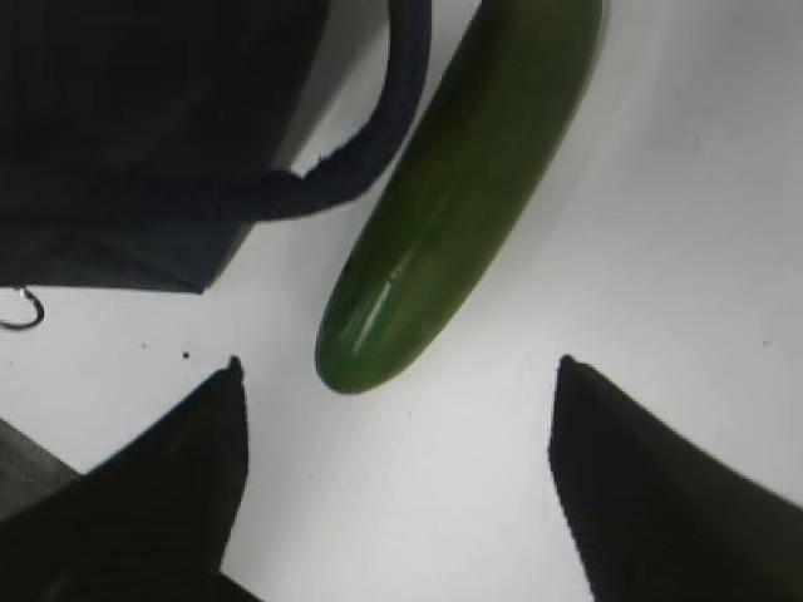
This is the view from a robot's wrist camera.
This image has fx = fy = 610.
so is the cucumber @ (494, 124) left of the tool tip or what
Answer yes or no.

no

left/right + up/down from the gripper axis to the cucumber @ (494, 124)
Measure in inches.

1.4 inches to the right and 1.3 inches up

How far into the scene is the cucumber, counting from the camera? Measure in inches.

~8.3 inches

